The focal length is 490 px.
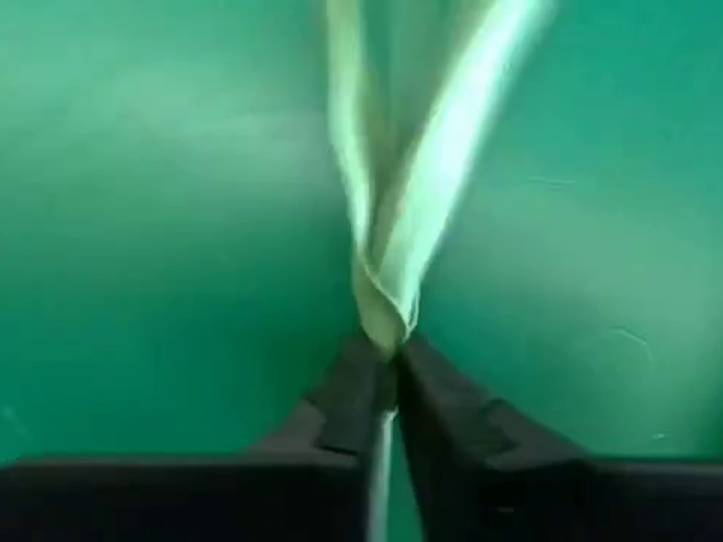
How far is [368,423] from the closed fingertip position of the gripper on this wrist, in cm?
4.1

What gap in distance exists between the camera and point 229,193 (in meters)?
0.106

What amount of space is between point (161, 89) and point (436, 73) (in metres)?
0.058

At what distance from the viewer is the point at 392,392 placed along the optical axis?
0.095 m

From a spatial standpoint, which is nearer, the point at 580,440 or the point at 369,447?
the point at 369,447

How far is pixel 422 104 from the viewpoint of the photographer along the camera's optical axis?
10.2 centimetres

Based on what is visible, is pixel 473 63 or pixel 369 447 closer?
pixel 369 447

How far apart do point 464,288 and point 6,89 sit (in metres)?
0.109

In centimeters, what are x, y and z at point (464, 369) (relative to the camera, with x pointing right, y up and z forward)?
(2.3, -2.2, 10.9)

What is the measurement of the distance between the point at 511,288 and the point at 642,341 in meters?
0.032

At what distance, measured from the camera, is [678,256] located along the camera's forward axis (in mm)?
109

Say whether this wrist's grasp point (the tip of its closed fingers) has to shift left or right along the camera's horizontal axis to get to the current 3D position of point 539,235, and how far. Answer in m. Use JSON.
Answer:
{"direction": "right", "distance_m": 0.033}

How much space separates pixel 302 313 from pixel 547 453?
62 millimetres

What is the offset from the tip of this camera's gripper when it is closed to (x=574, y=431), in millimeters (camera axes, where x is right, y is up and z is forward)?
(43, -16, 3)

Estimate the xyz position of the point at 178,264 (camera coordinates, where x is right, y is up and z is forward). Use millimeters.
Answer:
(-41, 1, 108)

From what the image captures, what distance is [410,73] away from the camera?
10.1cm

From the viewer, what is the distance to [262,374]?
0.363ft

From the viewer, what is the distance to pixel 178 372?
4.32 inches

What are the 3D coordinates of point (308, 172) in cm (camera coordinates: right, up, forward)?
(-1.2, 2.1, 10.7)

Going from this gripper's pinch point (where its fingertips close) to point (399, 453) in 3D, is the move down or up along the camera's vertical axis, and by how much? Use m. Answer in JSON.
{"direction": "down", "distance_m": 0.020}

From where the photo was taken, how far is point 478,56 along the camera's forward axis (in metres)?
0.102

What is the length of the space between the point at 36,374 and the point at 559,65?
0.134 metres

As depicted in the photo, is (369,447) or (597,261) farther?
(597,261)

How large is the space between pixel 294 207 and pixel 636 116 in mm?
75

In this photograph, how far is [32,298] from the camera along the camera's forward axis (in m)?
0.108
